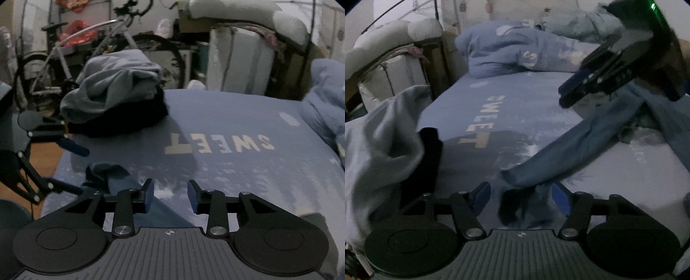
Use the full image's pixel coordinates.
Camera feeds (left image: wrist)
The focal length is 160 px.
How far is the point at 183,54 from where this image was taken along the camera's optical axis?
1.18 m

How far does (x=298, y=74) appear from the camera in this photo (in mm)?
760

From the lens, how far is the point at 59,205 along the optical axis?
0.22 meters

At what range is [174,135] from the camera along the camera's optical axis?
0.37m

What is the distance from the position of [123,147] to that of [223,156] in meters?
0.21

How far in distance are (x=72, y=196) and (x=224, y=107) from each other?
0.48 m

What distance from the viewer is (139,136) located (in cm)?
36.7

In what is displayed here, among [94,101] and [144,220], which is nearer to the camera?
[144,220]

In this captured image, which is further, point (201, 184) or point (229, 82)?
point (229, 82)

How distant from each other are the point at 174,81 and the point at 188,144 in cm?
106.9

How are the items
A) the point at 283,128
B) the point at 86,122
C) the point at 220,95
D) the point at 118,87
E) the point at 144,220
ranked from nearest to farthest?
the point at 144,220
the point at 118,87
the point at 86,122
the point at 283,128
the point at 220,95

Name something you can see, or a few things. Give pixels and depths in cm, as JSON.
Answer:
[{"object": "bicycle", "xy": [85, 31], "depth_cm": 86.0}]

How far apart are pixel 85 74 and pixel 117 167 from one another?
339 millimetres

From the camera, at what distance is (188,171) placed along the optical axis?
0.29 metres

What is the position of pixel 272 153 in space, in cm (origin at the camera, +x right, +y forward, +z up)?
(24.9, 34.0, -2.1)

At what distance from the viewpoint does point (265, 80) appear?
826 mm

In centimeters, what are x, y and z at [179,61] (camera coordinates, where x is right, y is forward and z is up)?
(8.0, 119.0, 66.8)

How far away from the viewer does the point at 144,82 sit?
0.936ft
